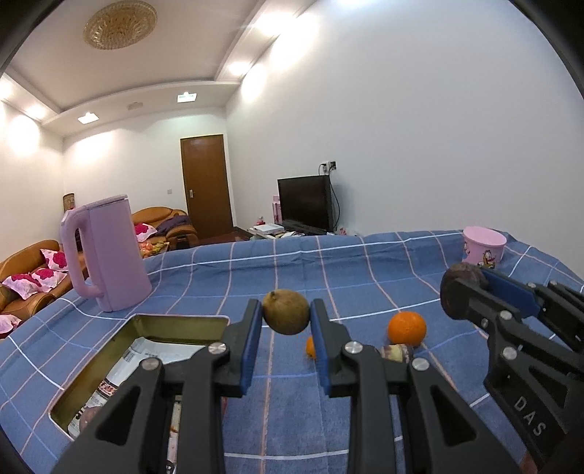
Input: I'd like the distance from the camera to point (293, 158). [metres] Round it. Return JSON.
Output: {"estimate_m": 2.1}
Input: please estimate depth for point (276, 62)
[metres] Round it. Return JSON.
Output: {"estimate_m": 1.9}
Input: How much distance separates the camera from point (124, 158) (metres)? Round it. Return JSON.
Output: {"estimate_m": 3.1}
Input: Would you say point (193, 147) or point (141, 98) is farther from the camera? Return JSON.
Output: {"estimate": "point (193, 147)"}
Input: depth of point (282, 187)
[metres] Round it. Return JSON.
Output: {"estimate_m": 2.1}
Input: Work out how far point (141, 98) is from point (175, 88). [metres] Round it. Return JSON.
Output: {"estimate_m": 0.7}
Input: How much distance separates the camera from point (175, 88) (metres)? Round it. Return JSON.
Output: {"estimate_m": 2.6}
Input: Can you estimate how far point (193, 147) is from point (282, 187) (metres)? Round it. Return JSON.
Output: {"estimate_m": 2.8}
